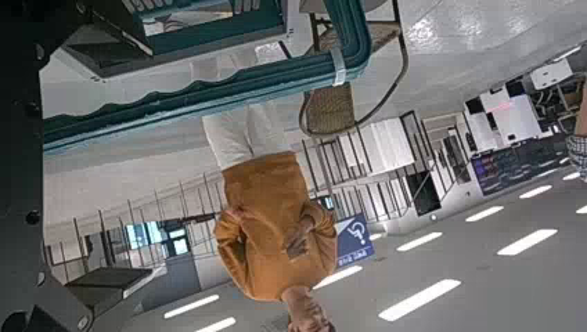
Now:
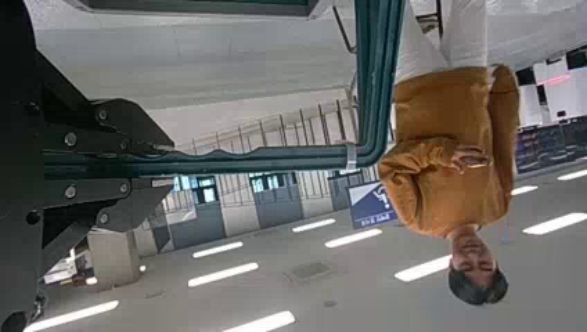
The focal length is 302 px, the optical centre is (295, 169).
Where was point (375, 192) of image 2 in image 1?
[350, 229]
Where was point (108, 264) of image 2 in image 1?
out of view
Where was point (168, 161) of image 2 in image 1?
moved
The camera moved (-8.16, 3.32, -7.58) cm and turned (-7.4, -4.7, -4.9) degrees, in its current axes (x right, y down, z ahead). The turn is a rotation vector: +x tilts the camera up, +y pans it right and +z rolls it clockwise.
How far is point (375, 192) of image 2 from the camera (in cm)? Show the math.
Same point in image 1: (350, 229)
Lens distortion: small
Corrected for the turn = (350, 229) rotated by (7.4, 4.7, 4.9) degrees = (371, 195)
Shift in x = 371 − 375 = -4 px, too small to triangulate
Depth by eye ≈ 397.6 cm
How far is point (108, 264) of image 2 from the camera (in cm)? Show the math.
Same point in image 1: out of view, so can't triangulate
Depth by eye ≈ 567.3 cm
